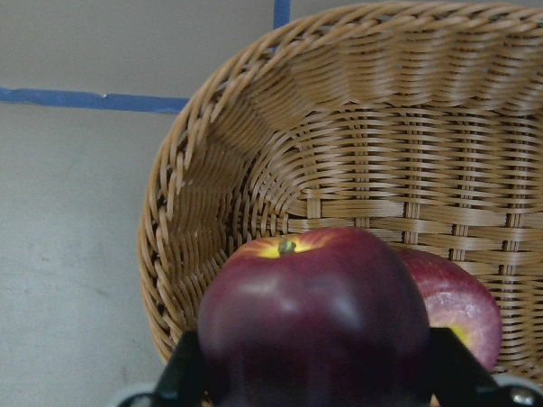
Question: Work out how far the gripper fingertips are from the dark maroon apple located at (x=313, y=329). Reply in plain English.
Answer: I'd put it at 0.035 metres.

